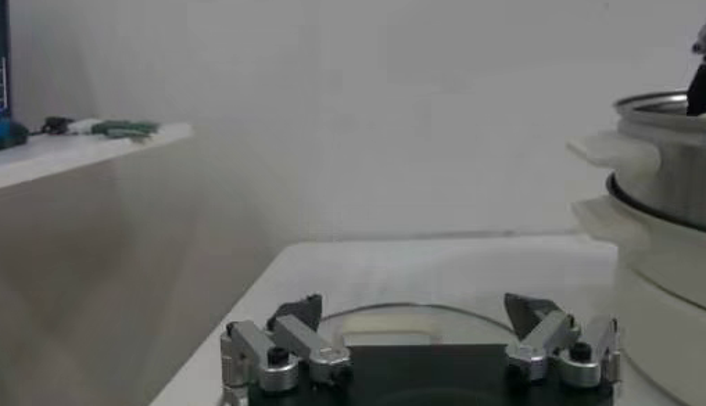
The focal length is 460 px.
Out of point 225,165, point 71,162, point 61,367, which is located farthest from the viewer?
point 61,367

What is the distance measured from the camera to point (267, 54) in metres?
0.69

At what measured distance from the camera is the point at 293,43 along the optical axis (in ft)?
2.22

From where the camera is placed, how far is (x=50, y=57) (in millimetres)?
763

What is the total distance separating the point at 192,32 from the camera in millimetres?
704

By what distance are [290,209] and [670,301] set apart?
556 mm

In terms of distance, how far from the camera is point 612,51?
0.59 m

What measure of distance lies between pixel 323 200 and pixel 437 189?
0.18m

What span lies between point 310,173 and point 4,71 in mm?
446

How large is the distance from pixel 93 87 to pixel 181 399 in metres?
0.57

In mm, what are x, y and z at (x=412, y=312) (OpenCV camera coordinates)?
(67, 120, 501)

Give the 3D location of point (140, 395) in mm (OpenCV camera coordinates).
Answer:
(-415, 378, 933)

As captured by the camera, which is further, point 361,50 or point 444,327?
point 361,50

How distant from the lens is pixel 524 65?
61.9 cm

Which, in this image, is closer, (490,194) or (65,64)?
(490,194)

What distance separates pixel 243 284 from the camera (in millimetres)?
812

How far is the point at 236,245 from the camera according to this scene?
0.79 meters

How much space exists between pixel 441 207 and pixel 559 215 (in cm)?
17.9

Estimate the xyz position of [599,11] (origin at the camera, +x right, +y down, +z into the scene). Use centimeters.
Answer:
(33.2, -25.7, 57.9)

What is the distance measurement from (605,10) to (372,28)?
0.32m

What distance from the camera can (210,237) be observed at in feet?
2.62

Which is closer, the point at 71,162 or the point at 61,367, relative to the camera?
the point at 71,162

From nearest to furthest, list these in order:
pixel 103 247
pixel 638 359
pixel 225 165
pixel 638 359
pixel 225 165
pixel 103 247
